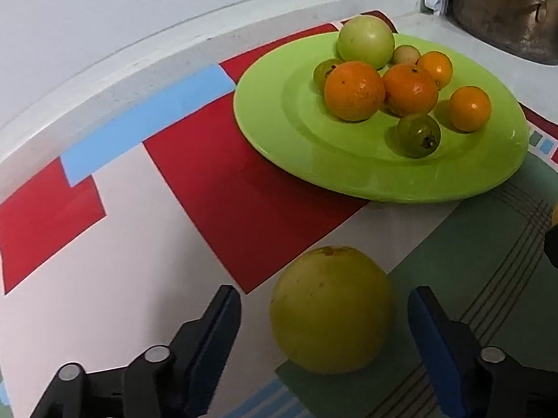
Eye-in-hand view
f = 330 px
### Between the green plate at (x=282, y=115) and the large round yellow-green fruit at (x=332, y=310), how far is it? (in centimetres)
15.1 centimetres.

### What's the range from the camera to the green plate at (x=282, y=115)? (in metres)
0.212 metres.

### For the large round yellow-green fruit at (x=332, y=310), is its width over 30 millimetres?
Yes.

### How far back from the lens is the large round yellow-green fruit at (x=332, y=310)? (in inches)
3.9 inches.

